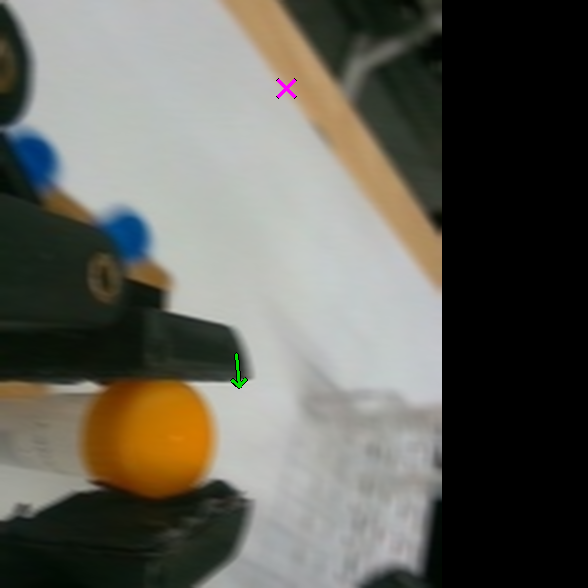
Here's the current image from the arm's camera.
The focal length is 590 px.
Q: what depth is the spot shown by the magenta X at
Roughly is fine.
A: Somewhere near 521 mm.
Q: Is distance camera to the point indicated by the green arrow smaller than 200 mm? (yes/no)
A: No.
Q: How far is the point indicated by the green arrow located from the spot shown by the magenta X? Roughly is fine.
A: 271 mm
